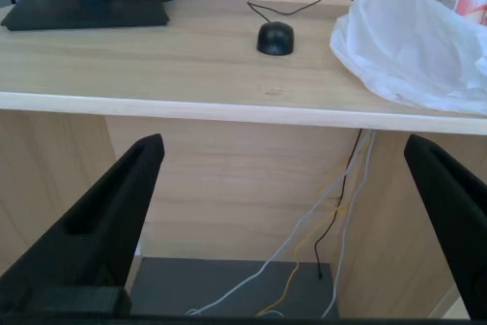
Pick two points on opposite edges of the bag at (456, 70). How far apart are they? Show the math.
Actual size ≈ 8.5 cm
Endpoints: (437, 109), (480, 24)
Apparent size = √((480 - 437)² + (109 - 24)²) = 95 px
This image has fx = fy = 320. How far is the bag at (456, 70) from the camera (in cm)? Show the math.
Depth = focal length × actual size / apparent size = 320 × 8.5 / 95 = 28.6 cm
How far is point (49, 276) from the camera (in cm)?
6.8
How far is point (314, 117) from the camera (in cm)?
32.2
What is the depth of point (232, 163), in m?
0.913
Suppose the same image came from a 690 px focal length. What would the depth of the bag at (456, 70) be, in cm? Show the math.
Depth = focal length × actual size / apparent size = 690 × 8.5 / 95 = 61.7 cm
